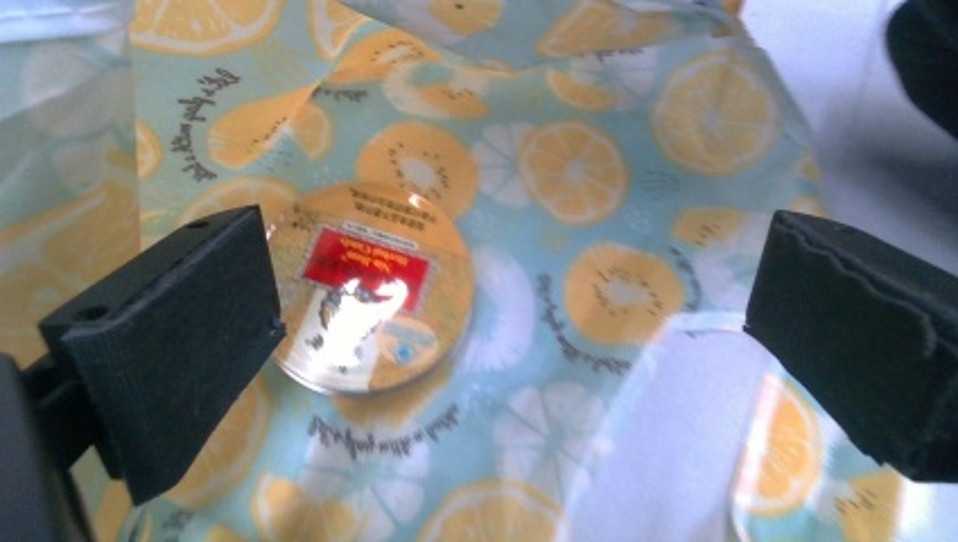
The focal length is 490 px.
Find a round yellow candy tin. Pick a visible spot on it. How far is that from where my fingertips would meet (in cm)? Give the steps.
Where the fingertips would meet: at (500, 249), depth ≈ 10.8 cm
Round yellow candy tin: at (367, 245), depth ≈ 15.8 cm
Ahead = object depth - fingertip depth = 15.8 - 10.8 = 5.0 cm
Right of the fingertips ≈ -4.1 cm
Down from the fingertips ≈ -0.4 cm
Straight-line distance = sqrt(ahead^2 + right^2 + down^2) = sqrt(5.0^2 + (-4.1)^2 + (-0.4)^2) = 6.5 cm
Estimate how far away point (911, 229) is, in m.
0.234
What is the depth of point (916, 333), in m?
0.062
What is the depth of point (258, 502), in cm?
14.5
